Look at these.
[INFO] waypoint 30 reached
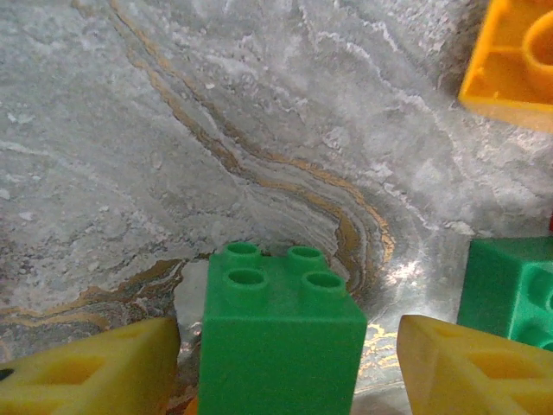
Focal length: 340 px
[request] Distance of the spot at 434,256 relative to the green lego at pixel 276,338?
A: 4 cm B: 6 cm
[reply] B
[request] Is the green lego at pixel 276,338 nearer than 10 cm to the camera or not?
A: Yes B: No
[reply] A
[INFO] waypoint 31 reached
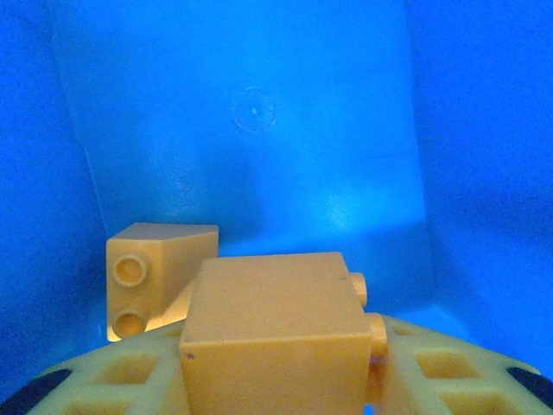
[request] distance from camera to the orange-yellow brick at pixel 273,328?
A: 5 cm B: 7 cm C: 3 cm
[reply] B
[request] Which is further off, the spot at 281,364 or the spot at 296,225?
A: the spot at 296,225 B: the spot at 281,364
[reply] A
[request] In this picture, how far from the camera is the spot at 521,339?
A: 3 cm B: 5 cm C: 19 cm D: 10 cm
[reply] D
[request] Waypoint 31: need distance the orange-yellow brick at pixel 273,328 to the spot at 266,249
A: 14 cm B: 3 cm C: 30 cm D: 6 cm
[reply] D
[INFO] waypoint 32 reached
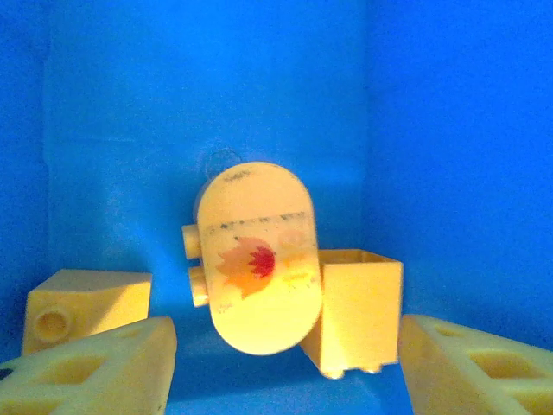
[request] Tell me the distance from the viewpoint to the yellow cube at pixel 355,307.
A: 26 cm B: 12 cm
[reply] B
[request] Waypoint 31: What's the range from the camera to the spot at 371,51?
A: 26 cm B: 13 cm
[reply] B
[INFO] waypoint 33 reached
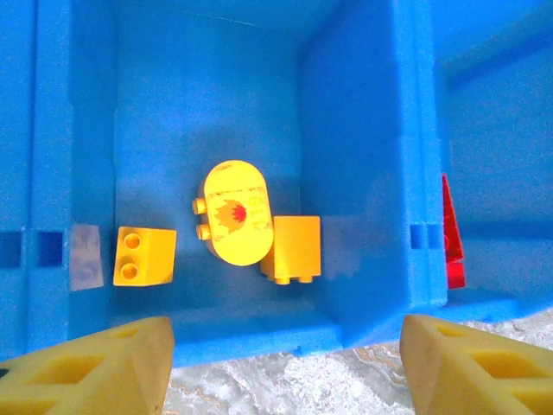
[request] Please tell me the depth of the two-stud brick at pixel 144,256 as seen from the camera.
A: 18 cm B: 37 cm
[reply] A
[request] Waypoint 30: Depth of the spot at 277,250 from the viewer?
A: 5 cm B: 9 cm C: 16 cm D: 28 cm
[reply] B
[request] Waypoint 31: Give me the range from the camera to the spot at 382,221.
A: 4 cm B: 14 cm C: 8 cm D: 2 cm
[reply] B
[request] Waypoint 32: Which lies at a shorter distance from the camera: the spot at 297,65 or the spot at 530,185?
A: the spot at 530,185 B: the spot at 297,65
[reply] A
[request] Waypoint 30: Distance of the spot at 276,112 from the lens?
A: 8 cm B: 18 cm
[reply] A
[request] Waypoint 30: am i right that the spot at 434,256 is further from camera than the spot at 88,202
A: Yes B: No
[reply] A
